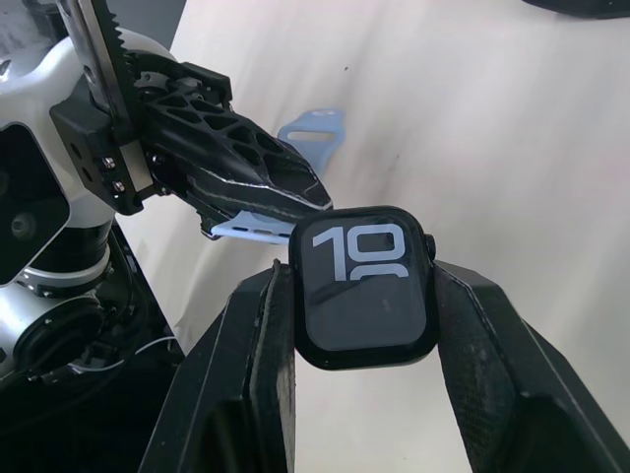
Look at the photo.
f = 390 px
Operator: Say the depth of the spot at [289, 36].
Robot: About 32.0cm
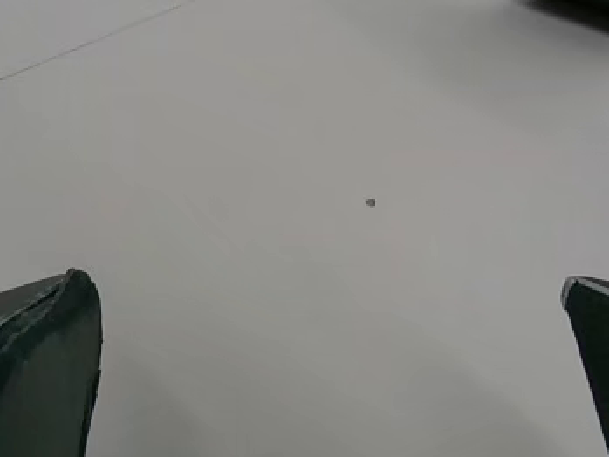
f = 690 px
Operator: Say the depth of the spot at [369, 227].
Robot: About 19.3cm
